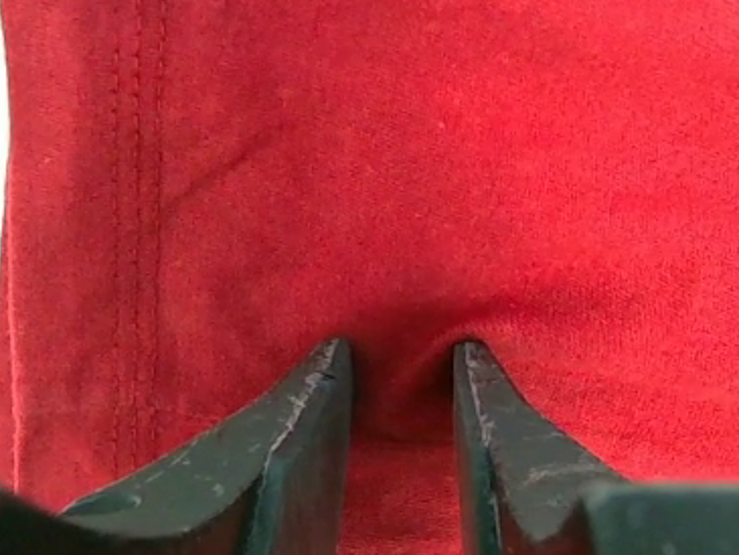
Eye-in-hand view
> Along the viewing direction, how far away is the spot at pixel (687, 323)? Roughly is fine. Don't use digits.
One hundred thirty-eight millimetres.
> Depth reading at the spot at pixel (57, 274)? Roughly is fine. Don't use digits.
One hundred thirty-nine millimetres.
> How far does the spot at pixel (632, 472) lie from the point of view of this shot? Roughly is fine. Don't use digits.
One hundred forty-seven millimetres.
